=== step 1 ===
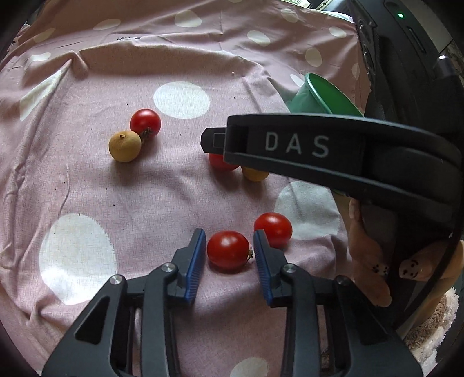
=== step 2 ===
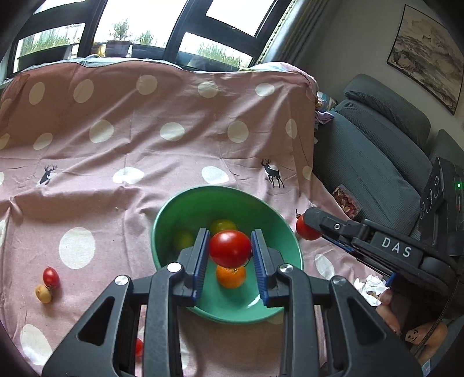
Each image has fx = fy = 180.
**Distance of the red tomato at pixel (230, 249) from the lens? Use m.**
0.108 m.

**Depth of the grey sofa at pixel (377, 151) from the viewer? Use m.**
0.598 m.

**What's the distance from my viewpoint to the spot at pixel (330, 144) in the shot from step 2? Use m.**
0.665 m.

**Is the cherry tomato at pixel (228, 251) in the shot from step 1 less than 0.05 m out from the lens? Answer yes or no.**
No.

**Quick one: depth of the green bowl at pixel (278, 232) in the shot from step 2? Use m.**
0.282 m.

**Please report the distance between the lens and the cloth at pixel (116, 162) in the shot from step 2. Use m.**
0.330 m.

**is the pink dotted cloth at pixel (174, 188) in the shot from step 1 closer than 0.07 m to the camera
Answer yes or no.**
No.

